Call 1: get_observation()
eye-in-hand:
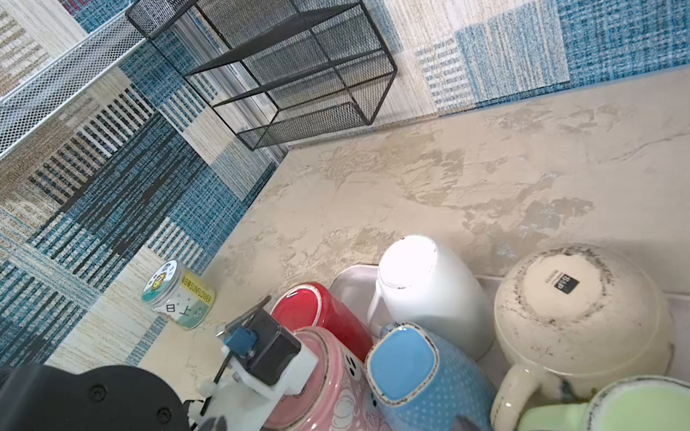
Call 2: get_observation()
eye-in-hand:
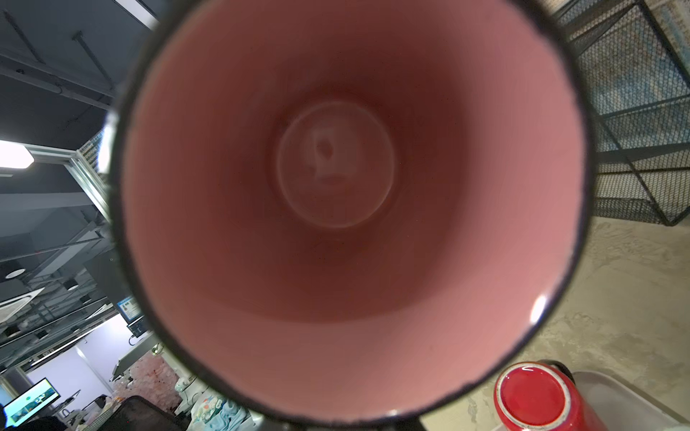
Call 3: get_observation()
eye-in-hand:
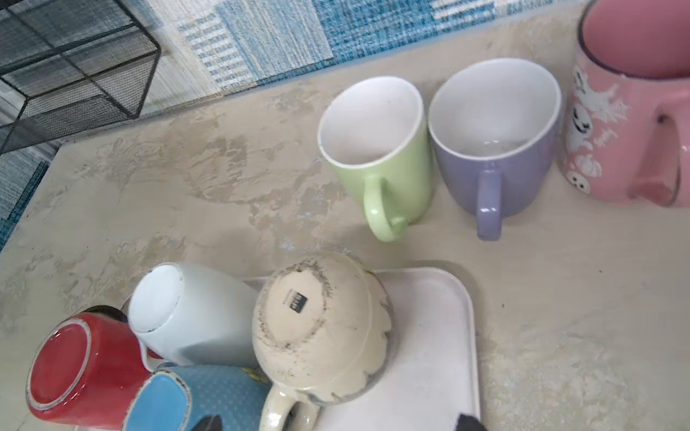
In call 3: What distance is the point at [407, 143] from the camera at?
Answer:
259 mm
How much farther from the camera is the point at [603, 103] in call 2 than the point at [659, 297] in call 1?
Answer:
210 mm
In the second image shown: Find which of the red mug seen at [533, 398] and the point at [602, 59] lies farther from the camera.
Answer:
the point at [602, 59]
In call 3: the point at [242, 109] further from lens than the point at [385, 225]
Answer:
yes
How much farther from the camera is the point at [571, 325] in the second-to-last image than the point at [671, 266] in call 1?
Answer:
92 mm
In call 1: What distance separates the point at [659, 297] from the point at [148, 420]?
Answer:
278 mm
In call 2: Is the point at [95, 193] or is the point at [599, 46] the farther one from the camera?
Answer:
the point at [95, 193]
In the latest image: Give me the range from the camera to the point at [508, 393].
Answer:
252 mm
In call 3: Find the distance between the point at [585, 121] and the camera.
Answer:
246 mm
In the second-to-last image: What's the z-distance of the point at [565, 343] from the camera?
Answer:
371 mm
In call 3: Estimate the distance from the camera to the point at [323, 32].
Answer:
506 mm
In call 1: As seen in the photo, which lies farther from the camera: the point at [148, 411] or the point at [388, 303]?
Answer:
the point at [388, 303]
